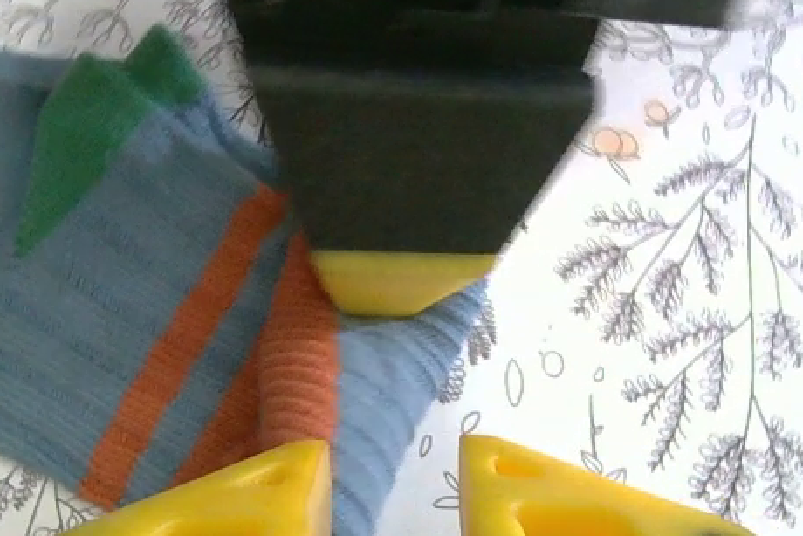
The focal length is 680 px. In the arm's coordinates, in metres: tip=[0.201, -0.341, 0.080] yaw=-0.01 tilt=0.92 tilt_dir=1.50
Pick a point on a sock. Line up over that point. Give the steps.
Sock: at (67, 273)
Spot straight below the gripper: (373, 495)
Gap right in the image ≈ -0.070 m
Gap up in the image ≈ 0.049 m
Image right, in the arm's axes = (cos(yaw), sin(yaw)) = (cos(-0.01), sin(-0.01)) = (1.000, -0.010)
Image up, in the arm's axes = (-sin(yaw), cos(yaw)) = (0.010, 1.000)
Move = gap right × image right + gap up × image up = -0.070 × (1.000, -0.010) + 0.049 × (0.010, 1.000) = (-0.070, 0.050) m
Goal = tip + move = (0.201, -0.341) + (-0.070, 0.050) = (0.131, -0.291) m
Length of the move = √((-0.070)² + 0.050²) = 0.086 m
Lined up already (within 0.02 m)? 0.086 ≥ 0.02, so no
